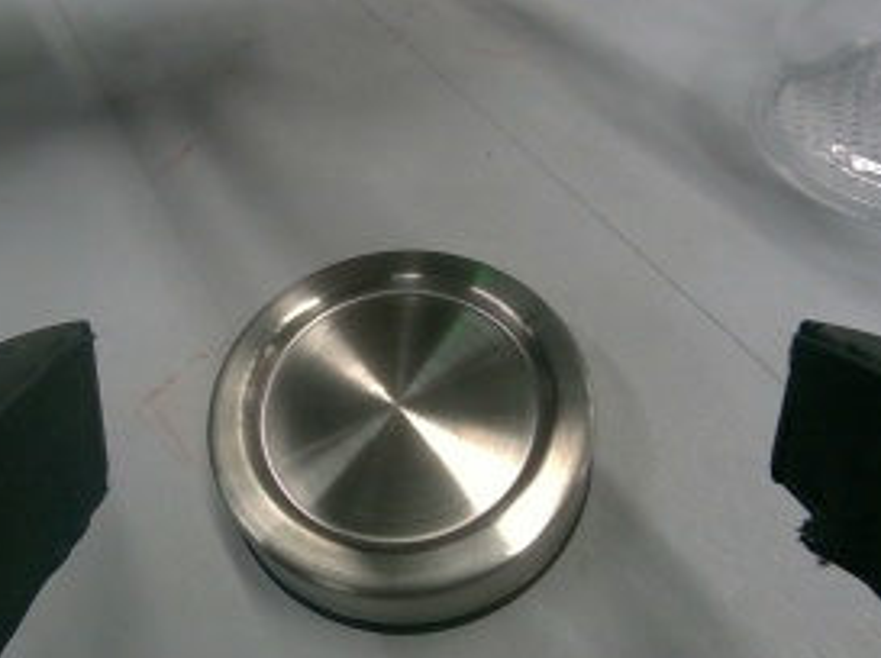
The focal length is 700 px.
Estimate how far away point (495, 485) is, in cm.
11.9
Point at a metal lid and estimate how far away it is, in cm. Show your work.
Pixel: (401, 427)
Edges: (211, 438), (588, 438)
Size in pixels = 588 - 211 = 377 px
True size ≈ 6.8 cm
Depth = focal length * true size / size in pixels = 700 * 6.8 / 377 = 12.6 cm
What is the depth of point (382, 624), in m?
0.125
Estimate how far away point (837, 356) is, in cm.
7.9
